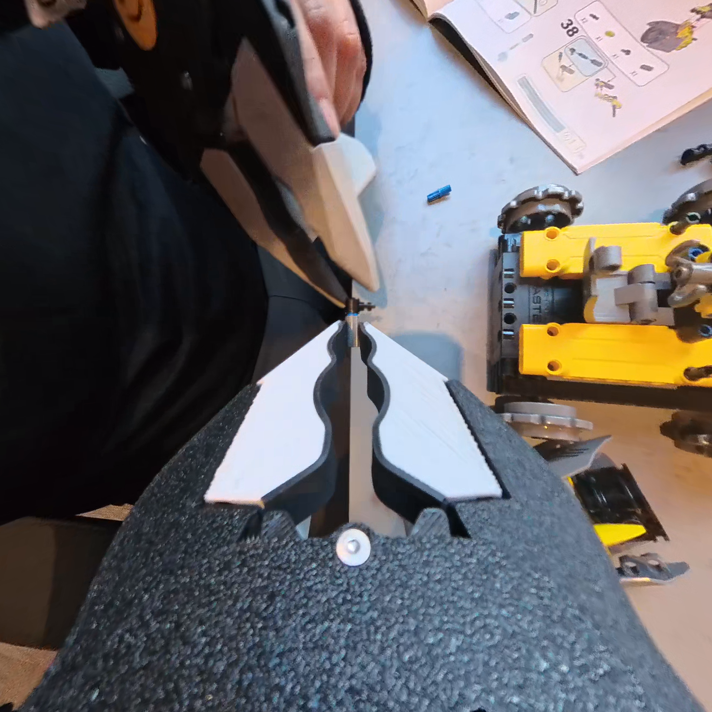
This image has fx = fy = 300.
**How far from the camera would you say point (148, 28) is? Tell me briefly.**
That's 11.8cm.

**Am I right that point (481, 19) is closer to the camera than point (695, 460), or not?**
No.

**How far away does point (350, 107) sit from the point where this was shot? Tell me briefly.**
Looks like 17.2cm.

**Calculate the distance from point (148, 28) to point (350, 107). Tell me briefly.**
approx 9.7cm

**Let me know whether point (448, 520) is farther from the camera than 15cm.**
No.

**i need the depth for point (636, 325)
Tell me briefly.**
Looks like 12.7cm.

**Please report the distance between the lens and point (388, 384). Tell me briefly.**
The camera is 9.6cm from point (388, 384).

